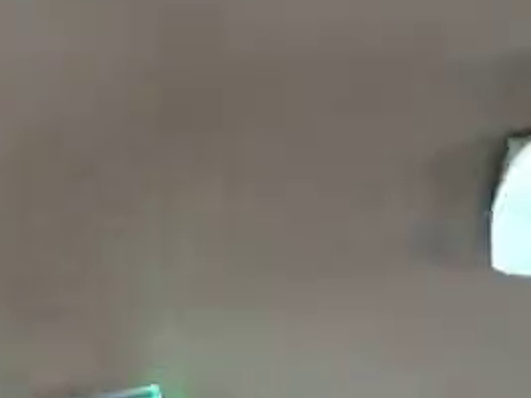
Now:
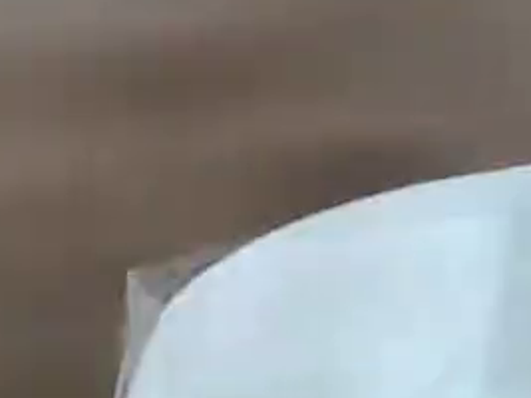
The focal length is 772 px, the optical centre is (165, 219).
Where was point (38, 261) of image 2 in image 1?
out of view
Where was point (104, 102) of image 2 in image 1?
out of view
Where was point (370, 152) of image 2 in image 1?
out of view
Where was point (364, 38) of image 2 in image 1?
out of view
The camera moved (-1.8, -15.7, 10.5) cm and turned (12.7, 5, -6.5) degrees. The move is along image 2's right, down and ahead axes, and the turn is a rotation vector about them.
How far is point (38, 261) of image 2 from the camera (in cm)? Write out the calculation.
In image 1: out of view, so can't triangulate
Depth: about 34.3 cm
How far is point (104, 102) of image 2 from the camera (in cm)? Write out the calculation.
In image 1: out of view, so can't triangulate
Depth: about 32.2 cm
